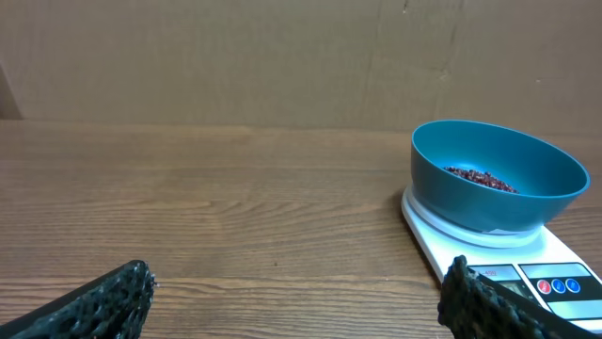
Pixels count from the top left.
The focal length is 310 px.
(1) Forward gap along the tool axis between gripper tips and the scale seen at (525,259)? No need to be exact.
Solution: 16 cm
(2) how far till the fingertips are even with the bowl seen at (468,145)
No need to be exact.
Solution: 30 cm
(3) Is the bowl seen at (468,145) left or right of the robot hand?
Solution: right
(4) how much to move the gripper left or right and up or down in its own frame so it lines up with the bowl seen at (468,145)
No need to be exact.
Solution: 22 cm right, 7 cm down
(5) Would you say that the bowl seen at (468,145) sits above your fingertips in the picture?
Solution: yes
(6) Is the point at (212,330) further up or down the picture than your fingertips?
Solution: down
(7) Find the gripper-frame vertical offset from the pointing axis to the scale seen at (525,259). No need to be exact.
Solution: 14 cm down
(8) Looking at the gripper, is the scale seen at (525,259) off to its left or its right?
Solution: right
